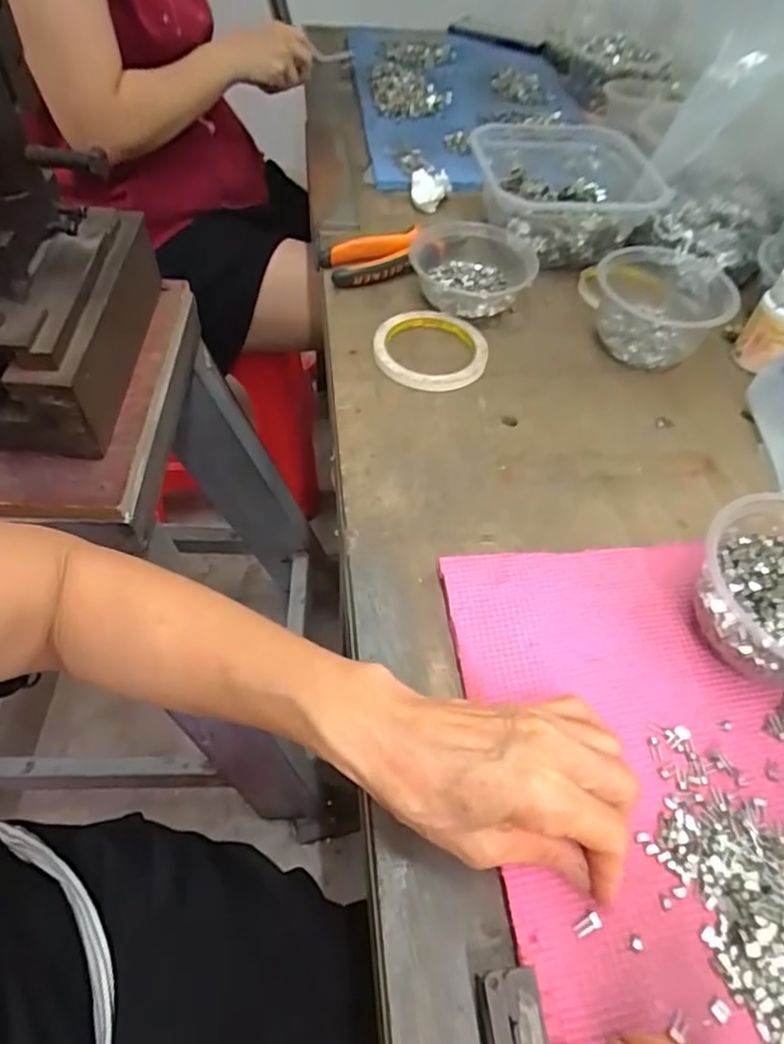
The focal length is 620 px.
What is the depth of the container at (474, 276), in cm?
59.3
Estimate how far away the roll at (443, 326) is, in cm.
54.3
